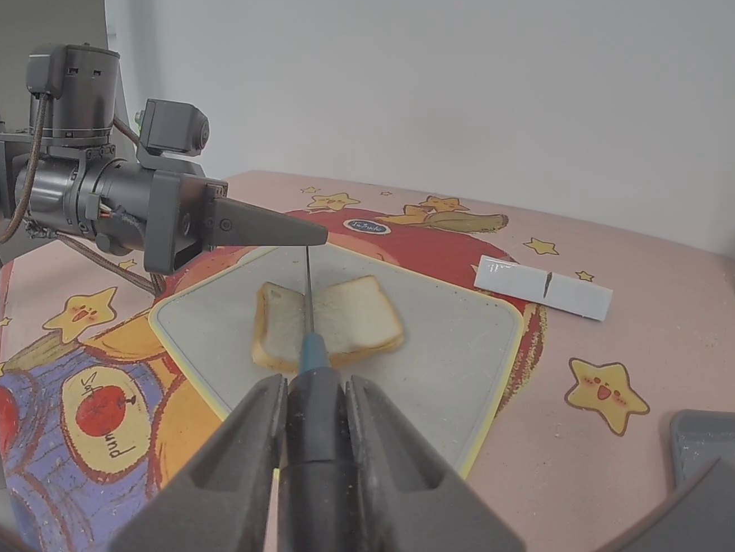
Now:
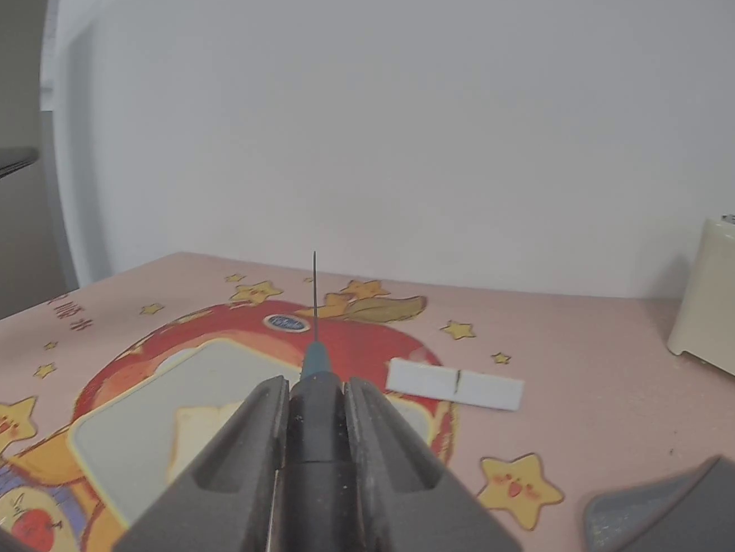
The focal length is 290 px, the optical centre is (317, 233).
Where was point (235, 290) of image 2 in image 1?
[312, 199]
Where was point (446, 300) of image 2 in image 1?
[527, 221]
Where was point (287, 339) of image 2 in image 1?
[369, 240]
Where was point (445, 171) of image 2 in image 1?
[534, 86]
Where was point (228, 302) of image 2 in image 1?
[306, 209]
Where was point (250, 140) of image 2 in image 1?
[327, 54]
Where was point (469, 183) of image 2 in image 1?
[558, 101]
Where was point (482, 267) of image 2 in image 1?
[565, 192]
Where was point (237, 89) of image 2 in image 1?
[313, 3]
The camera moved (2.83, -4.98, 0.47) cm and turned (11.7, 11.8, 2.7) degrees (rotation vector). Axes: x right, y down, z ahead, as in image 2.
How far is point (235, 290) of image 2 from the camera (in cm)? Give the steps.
In image 1: (312, 199)
Lens distortion: small
Without the rotation = (312, 199) rotated by (-11.7, -11.8, -2.7) degrees = (251, 260)
Parallax in y = 260 - 290 = -30 px
Pixels from centre = 260 - 233 = 27 px
Depth = (focal length · move down - pixels from centre · move ahead) / parallax = (290 · (-4.98) - 27 · 0.47) / (-30) = (-1444.2 - 12.69) / (-30) = -1456.89 / (-30) = 48.6 cm
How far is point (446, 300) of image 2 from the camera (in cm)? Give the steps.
In image 1: (527, 221)
Lens distortion: too large to triangulate
Depth by eye ≈ 39.5 cm
